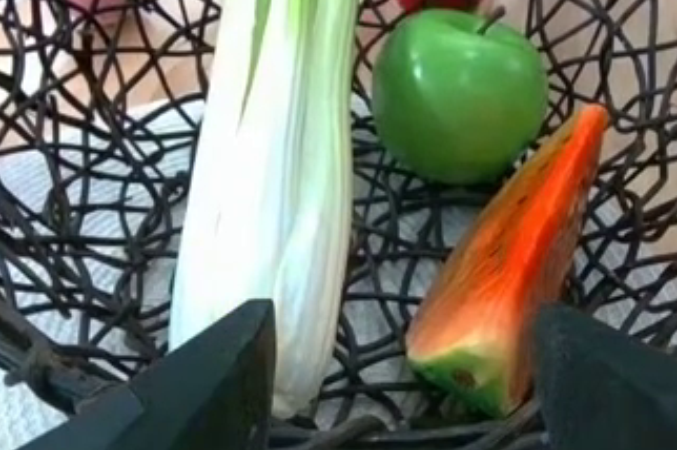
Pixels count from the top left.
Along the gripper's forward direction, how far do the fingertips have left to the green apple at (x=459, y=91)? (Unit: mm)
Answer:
That'd be 193 mm.
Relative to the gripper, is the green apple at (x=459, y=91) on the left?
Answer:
nope
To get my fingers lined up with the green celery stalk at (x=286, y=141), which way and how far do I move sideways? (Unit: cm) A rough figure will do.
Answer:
Should be 3 cm to the left.
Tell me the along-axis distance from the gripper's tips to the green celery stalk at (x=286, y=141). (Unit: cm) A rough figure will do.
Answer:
12 cm ahead.
